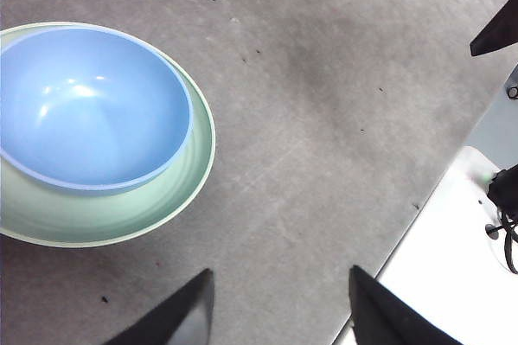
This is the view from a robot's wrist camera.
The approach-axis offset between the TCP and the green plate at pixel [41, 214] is 4.4 inches.
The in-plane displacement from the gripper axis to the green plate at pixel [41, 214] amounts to 5.8 inches left and 1.2 inches down.
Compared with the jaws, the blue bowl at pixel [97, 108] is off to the left.
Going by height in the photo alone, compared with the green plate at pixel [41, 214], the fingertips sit lower.
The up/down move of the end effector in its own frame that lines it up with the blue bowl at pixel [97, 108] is 0.8 inches up.
